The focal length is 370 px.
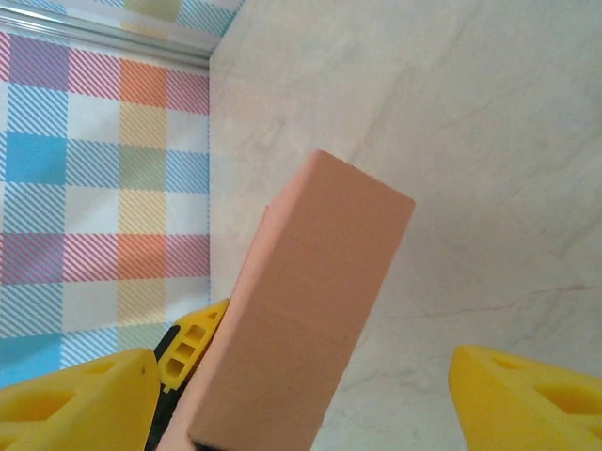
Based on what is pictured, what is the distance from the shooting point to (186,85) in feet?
2.593

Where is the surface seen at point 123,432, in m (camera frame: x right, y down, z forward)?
(-0.037, 0.044, 0.078)

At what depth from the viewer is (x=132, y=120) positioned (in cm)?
73.0

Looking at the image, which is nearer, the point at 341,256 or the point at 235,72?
the point at 341,256

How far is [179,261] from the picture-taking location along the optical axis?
755 millimetres

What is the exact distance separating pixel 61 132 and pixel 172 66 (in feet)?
0.852

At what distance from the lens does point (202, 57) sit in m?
0.786

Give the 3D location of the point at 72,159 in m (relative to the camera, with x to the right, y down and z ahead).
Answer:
(-0.411, -0.124, 0.673)

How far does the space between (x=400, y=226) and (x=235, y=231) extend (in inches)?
19.25

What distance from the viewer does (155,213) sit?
0.739 metres

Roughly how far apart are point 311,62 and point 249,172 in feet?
0.651

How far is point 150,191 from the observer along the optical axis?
0.738 m

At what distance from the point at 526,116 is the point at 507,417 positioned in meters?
0.186

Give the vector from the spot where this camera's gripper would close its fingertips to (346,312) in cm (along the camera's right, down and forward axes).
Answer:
(1.5, -0.6, 3.1)

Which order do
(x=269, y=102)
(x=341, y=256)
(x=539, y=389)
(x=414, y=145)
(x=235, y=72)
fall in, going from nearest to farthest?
(x=539, y=389) < (x=341, y=256) < (x=414, y=145) < (x=269, y=102) < (x=235, y=72)

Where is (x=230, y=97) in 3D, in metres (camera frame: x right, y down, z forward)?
(-0.112, -0.222, 0.631)

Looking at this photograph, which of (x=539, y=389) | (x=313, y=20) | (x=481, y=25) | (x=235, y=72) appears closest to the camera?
(x=539, y=389)

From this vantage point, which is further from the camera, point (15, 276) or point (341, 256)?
point (15, 276)

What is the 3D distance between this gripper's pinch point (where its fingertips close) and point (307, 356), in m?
0.029

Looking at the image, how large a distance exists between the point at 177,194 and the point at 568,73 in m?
0.695

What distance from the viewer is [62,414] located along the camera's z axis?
0.062 meters

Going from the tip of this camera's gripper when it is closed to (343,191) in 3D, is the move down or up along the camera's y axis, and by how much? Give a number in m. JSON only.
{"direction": "up", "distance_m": 0.047}

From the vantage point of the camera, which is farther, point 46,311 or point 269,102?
point 46,311

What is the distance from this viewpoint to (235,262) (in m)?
0.597

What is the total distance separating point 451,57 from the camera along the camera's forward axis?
0.801 ft

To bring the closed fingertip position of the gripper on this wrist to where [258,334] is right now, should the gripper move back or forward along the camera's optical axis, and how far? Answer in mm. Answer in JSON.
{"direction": "forward", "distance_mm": 25}
